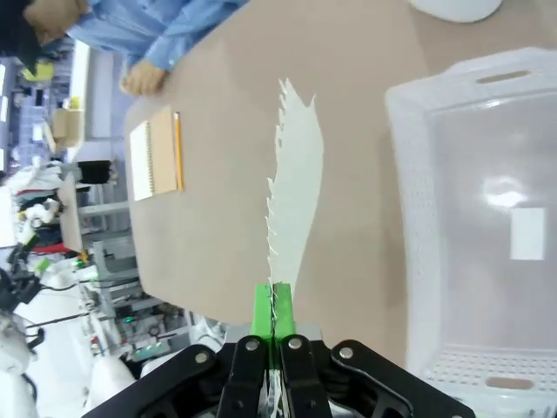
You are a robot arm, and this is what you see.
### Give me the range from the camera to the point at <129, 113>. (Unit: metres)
Somewhere near 0.896 metres.

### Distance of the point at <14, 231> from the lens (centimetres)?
Its depth is about 360.6 centimetres.

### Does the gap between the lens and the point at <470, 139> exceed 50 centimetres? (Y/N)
N

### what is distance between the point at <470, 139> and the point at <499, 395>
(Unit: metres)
That's roughly 0.281 metres.

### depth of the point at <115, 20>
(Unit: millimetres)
Roughly 553 millimetres from the viewpoint.

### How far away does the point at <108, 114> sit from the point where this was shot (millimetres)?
Depth: 3872 millimetres.

